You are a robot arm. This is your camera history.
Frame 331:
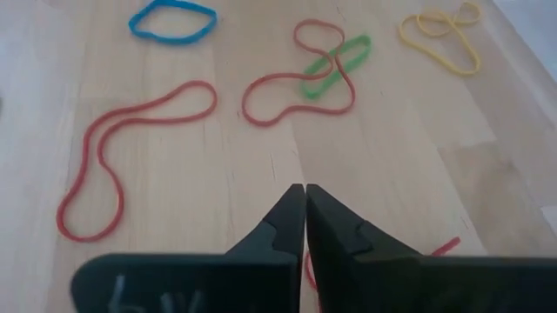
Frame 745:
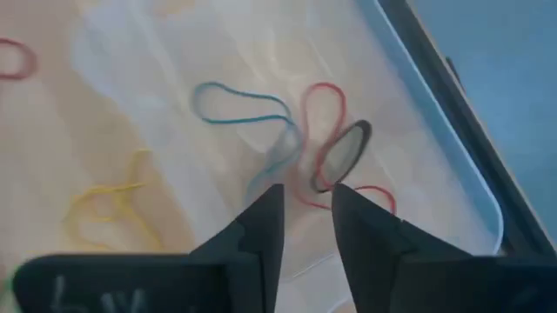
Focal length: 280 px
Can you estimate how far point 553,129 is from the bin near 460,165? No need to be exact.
Around 80 mm.
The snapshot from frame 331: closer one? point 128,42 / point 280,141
point 280,141
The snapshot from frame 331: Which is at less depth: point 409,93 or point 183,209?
Point 183,209 is closest.
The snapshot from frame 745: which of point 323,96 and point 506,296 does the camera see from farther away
Point 323,96, by depth.
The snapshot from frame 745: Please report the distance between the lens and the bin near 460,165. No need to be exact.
I'd estimate 215 mm.
